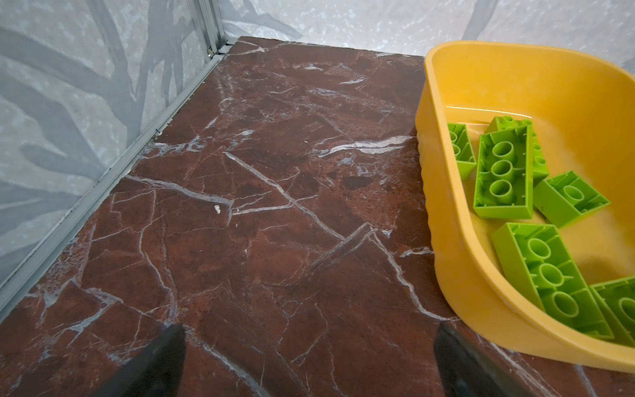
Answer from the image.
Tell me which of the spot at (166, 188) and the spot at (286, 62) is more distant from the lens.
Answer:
The spot at (286, 62).
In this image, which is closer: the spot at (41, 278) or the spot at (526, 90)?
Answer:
The spot at (41, 278).
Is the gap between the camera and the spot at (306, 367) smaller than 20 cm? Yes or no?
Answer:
Yes.
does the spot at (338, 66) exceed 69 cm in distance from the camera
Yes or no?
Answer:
No.
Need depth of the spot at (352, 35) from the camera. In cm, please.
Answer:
38.5 cm.
